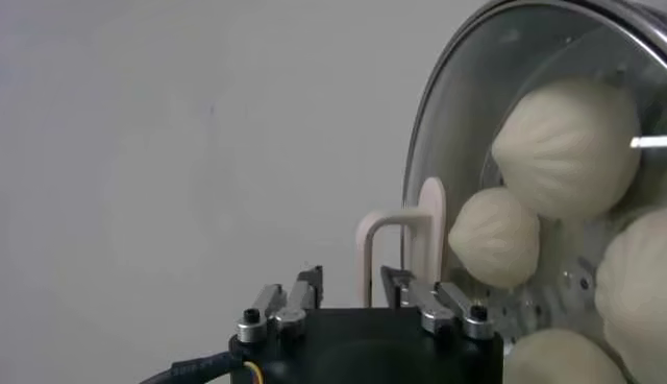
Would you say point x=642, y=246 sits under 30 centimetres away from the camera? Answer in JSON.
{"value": true}

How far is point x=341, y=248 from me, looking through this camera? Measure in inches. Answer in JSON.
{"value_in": 20.8}

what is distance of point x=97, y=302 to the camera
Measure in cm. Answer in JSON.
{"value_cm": 52.0}

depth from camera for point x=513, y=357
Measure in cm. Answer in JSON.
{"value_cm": 20.7}

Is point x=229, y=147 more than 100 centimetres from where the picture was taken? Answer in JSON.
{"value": false}

